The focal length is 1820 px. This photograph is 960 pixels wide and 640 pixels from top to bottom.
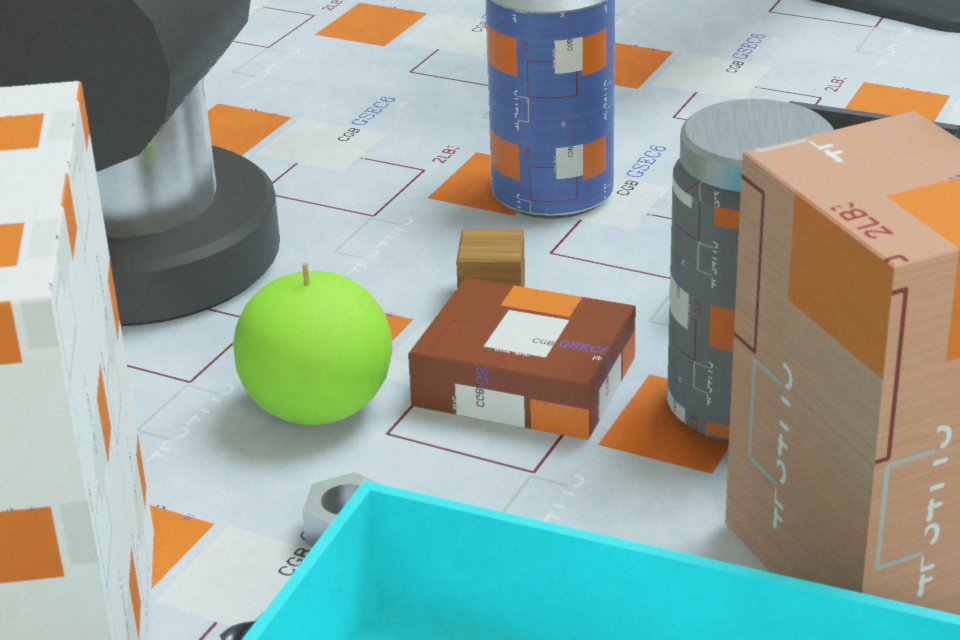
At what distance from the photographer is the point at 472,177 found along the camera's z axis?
1.004 m

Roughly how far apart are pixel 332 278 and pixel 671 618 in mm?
233

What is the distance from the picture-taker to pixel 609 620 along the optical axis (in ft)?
2.147

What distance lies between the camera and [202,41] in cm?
84.7

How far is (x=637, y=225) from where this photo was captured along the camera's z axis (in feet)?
3.120

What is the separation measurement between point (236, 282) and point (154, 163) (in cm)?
7.1

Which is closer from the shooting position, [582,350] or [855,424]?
[855,424]

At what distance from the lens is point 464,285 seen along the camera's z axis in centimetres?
84.6

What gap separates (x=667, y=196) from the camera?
977mm

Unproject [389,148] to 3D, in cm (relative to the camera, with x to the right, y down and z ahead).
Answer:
(-5.2, -9.8, 103.8)

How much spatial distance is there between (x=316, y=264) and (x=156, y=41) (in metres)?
0.167

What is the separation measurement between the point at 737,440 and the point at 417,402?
16.6cm

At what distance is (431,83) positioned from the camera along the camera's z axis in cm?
111.3

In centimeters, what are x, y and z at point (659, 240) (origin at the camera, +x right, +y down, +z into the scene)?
(9.3, -4.1, 93.6)

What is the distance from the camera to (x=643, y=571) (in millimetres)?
636

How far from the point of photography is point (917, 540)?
2.109 feet

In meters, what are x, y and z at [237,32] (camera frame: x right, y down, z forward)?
(-0.121, -0.143, 0.906)

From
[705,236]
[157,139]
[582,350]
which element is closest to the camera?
[705,236]

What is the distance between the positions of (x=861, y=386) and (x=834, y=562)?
0.081m

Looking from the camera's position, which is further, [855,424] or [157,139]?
[157,139]

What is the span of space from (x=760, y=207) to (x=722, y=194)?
0.252 feet

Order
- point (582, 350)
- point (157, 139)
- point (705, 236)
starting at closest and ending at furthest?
point (705, 236), point (582, 350), point (157, 139)

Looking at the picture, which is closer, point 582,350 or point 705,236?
point 705,236
